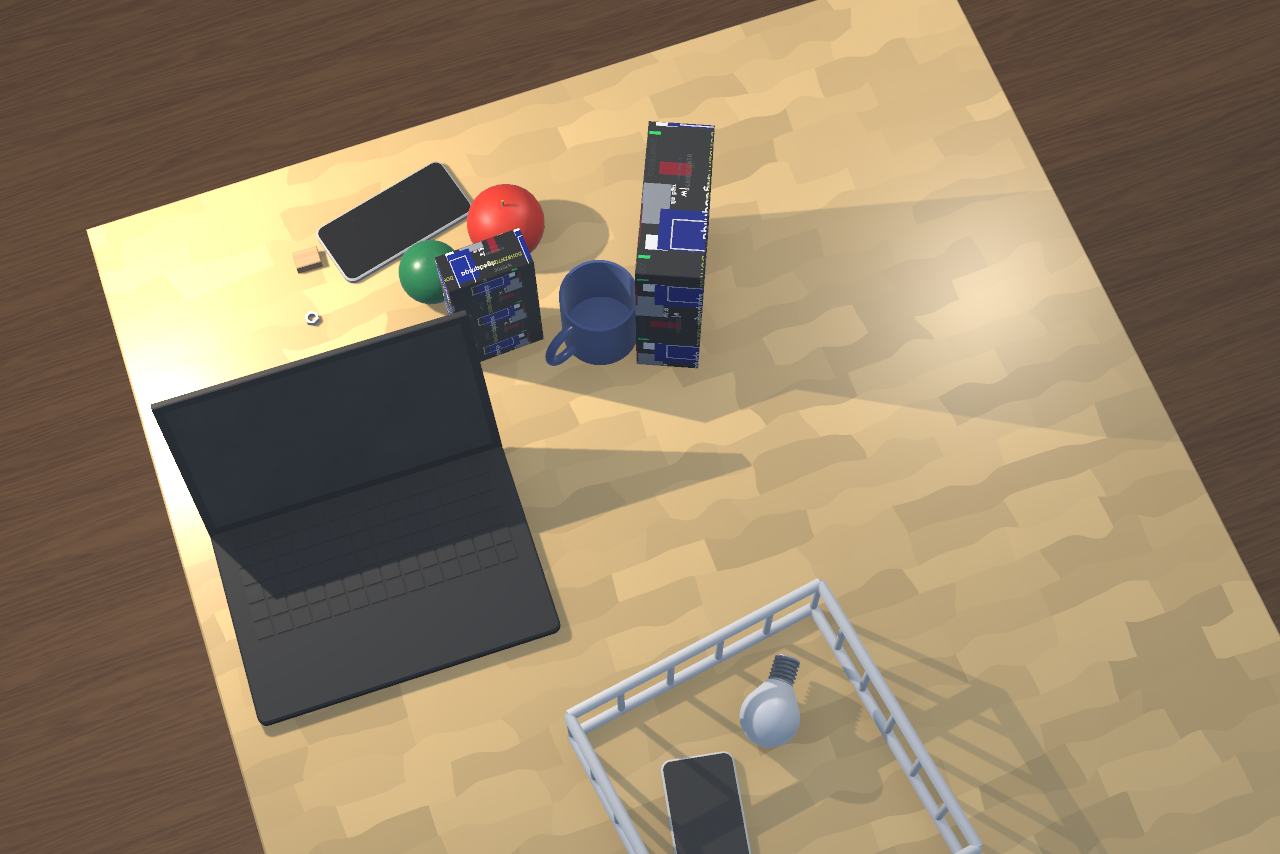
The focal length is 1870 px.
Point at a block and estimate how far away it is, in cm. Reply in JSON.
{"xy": [307, 259], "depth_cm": 196.2}
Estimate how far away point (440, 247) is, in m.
1.91
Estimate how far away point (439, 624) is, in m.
1.81
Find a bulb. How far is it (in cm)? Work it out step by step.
Position in the image: (773, 706)
Endpoints: (770, 672), (770, 747)
Span in pixels = 747 - 672 = 75 px
True span ≈ 7.1 cm
Depth = focal length · true span / span in pixels = 1870 · 7.1 / 75 = 177.0 cm
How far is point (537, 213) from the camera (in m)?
1.93
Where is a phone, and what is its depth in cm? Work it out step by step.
Position in the image: (394, 222)
Endpoints: (331, 258), (457, 184)
Span in pixels = √((457 - 331)² + (258 - 184)²) = 146 px
True span ≈ 15.6 cm
Depth = focal length · true span / span in pixels = 1870 · 15.6 / 146 = 199.8 cm
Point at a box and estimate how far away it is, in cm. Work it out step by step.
Position in the image: (494, 292)
Endpoints: (448, 312), (535, 282)
Span in pixels = √((535 - 448)² + (312 - 282)²) = 92 px
True span ≈ 8.9 cm
Depth = focal length · true span / span in pixels = 1870 · 8.9 / 92 = 180.9 cm
